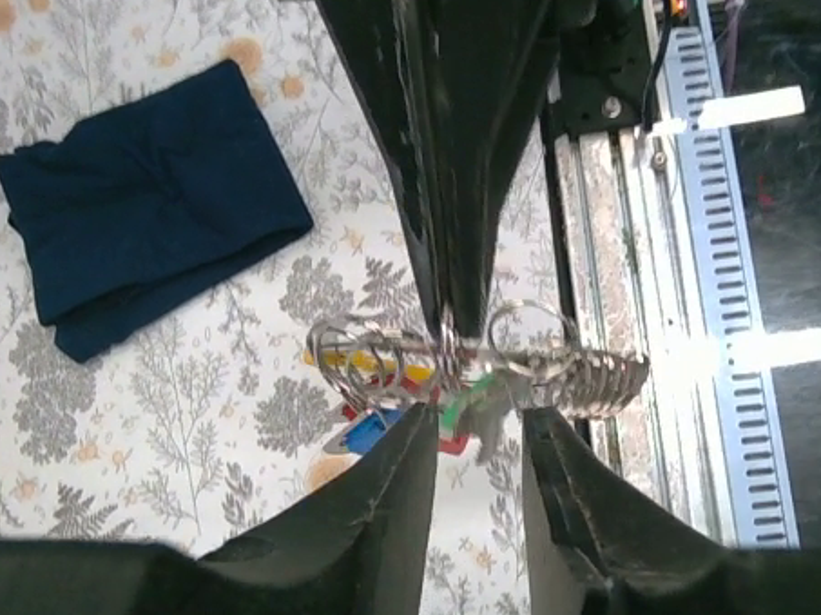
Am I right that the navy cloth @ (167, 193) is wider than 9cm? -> Yes.
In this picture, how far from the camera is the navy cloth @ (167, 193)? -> The camera is 54.2cm from the navy cloth @ (167, 193).
